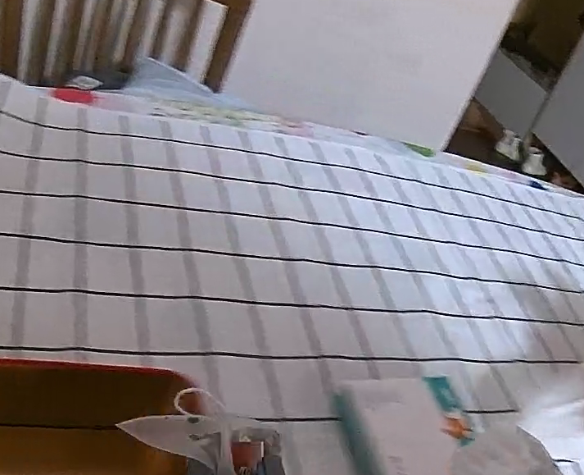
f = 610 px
range to the point at 390,65	144 centimetres.
farther object (the point at 383,65 | the point at 540,152)	The point at 540,152.
closer one (the point at 415,114, the point at 288,410)	The point at 288,410.
